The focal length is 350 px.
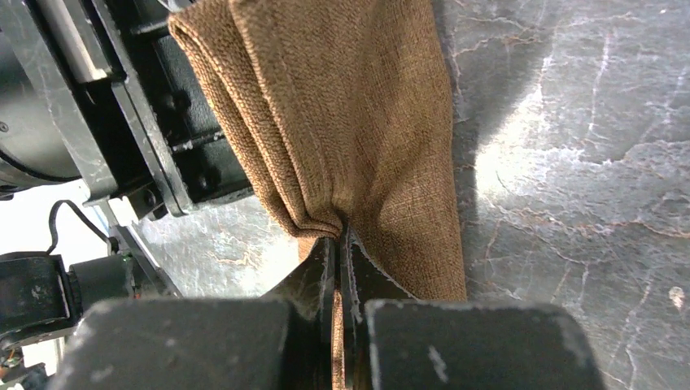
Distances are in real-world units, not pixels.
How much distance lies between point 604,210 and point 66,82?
0.549ft

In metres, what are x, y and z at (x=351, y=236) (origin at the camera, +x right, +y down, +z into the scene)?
(0.003, 0.015, 0.129)

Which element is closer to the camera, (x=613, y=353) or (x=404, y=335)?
(x=404, y=335)

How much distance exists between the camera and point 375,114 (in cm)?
12.8

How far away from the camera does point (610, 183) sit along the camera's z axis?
104 mm

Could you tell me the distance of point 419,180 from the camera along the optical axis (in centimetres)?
13.1

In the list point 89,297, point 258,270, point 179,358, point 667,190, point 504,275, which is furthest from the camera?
point 89,297

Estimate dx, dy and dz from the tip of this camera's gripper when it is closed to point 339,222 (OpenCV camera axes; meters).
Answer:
(0.000, -0.007, -0.019)

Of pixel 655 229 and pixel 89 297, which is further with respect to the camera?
pixel 89 297

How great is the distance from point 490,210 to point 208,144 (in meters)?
0.11

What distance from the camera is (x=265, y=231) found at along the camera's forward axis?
234 millimetres

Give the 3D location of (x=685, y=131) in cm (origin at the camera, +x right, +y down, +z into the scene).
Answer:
(9.0, -1.7, 9.2)

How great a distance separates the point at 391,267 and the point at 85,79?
0.405 ft

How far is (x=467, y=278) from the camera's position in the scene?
14.0 cm

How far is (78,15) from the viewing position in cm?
10.3

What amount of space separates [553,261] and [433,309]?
0.10 m

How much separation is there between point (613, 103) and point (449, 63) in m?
0.06

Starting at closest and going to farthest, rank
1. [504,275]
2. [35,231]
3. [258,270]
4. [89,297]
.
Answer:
[504,275] → [258,270] → [89,297] → [35,231]

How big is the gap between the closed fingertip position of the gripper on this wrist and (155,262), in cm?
33.5

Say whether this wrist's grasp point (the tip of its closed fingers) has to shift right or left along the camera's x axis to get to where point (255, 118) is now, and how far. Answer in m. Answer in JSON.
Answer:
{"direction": "left", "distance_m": 0.020}

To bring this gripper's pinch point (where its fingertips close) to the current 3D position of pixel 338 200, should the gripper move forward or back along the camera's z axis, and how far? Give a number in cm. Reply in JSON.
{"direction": "back", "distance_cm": 2.7}

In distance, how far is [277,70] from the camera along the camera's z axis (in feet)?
0.28

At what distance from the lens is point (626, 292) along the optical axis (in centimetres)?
10.5

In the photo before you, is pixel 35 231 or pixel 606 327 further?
pixel 35 231

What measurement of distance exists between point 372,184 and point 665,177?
0.286 ft

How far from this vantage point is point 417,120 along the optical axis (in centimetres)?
13.0

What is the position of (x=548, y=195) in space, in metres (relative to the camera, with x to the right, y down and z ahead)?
(0.068, 0.000, 0.116)
